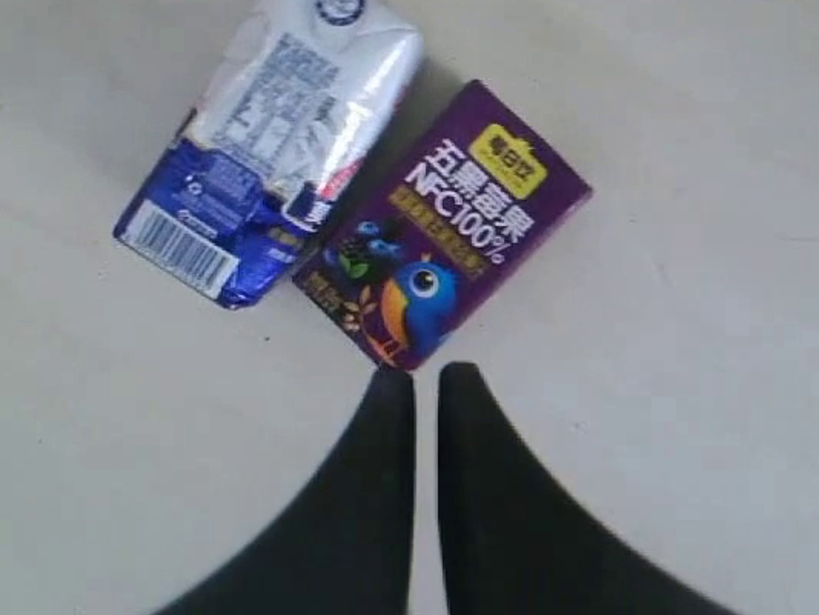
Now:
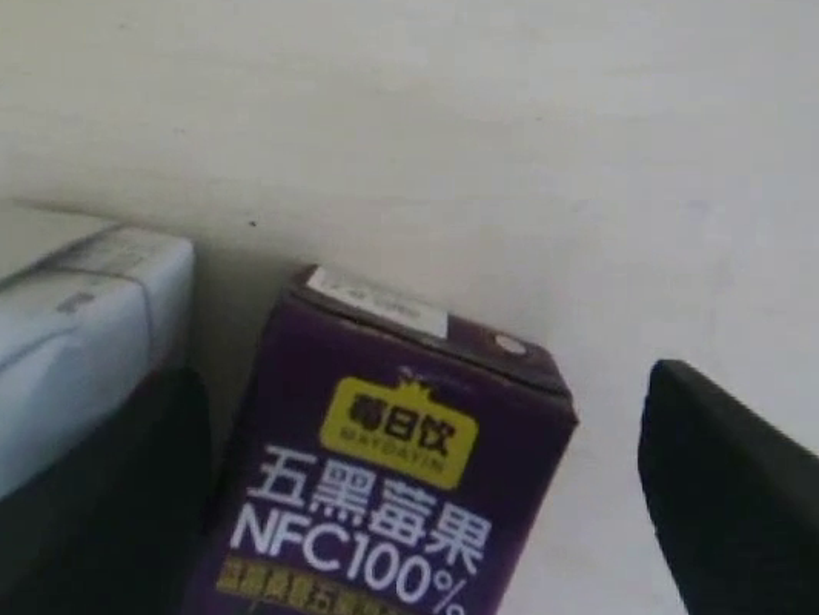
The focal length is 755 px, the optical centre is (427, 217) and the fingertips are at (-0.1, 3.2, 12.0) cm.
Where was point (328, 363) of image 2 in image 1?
[488, 115]
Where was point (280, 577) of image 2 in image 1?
[420, 207]
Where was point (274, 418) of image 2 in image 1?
[452, 128]
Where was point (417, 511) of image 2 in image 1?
[499, 203]
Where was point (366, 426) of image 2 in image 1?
[493, 152]
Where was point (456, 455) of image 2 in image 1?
[530, 184]
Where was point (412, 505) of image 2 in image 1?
[498, 200]
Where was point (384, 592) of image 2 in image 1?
[466, 237]
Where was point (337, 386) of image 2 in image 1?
[489, 126]
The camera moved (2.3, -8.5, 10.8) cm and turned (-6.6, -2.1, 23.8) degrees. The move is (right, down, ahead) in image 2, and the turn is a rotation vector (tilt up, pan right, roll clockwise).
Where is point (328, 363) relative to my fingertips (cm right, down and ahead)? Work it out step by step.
Same point in image 1: (488, 115)
Lens distortion: small
Without the rotation = (488, 115) rotated by (6.6, 2.1, -23.8) degrees = (451, 4)
Disparity in y = 4 − 363 = -359 px
Pixels from centre = 4 − 217 = -213 px
Depth = (focal length × move down − pixels from centre × move ahead) ÷ disparity = (755 × (-8.5) − (-213) × 10.8) ÷ (-359) = (-6417.5 − (-2300.4)) ÷ (-359) = -4117.1 ÷ (-359) = 11.5 cm
Right of the camera = (x − centre x) × depth ÷ focal length = (328 − 427) × 11.5 ÷ 755 = -1.5 cm
Down from the camera = (y − centre y) × depth ÷ focal length = (363 − 217) × 11.5 ÷ 755 = 2.2 cm
From the fingertips = (right, down, depth) − fingertips = (-1.5, 2.2, 11.5) − (-0.1, 3.2, 12.0) = (-1.4, -1.0, -0.5) cm
If I closed now, would that point be between the fingertips? maybe
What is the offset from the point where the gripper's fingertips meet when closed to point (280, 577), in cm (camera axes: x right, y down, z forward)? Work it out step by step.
Same point in image 1: (420, 207)
Lens distortion: small
Without the rotation = (420, 207) rotated by (6.6, 2.1, -23.8) degrees = (426, 120)
Disparity in y = 120 − 577 = -457 px
Pixels from centre = 120 − 217 = -97 px
Depth = (focal length × move down − pixels from centre × move ahead) ÷ disparity = (755 × (-8.5) − (-97) × 10.8) ÷ (-457) = (-6417.5 − (-1047.6)) ÷ (-457) = -5369.9 ÷ (-457) = 11.8 cm
Right of the camera = (x − centre x) × depth ÷ focal length = (280 − 427) × 11.8 ÷ 755 = -2.3 cm
Down from the camera = (y − centre y) × depth ÷ focal length = (577 − 217) × 11.8 ÷ 755 = 5.6 cm
From the fingertips = (right, down, depth) − fingertips = (-2.3, 5.6, 11.8) − (-0.1, 3.2, 12.0) = (-2.2, 2.4, -0.2) cm
If I closed now, would that point be between the fingertips? no
